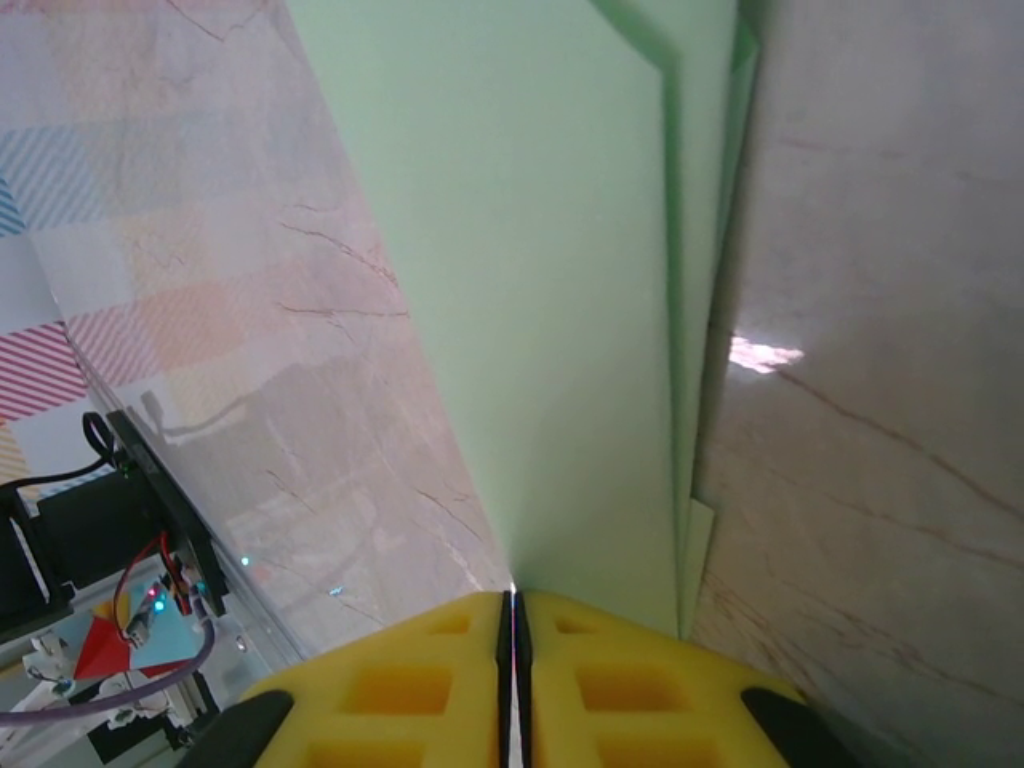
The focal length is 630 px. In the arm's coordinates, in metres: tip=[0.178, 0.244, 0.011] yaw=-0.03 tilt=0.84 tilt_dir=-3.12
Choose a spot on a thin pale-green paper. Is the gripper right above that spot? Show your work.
Thin pale-green paper: at (528, 288)
Where the gripper would land: (537, 606)
Offset right in the image ≈ -0.001 m
Offset up in the image ≈ 0.051 m
Image right, in the arm's axes = (cos(yaw), sin(yaw)) = (cos(-0.03), sin(-0.03)) = (1.000, -0.030)
Image up, in the arm's axes = (-sin(yaw), cos(yaw)) = (0.030, 1.000)
Move = offset right × image right + offset up × image up = -0.001 × (1.000, -0.030) + 0.051 × (0.030, 1.000) = (0.001, 0.051) m
Goal = tip + move = (0.178, 0.244) + (0.001, 0.051) = (0.179, 0.295) m
Distance to move = √(0.001² + 0.051²) = 0.051 m
Lined up (within 0.02 m)? 0.051 ≥ 0.02, so no
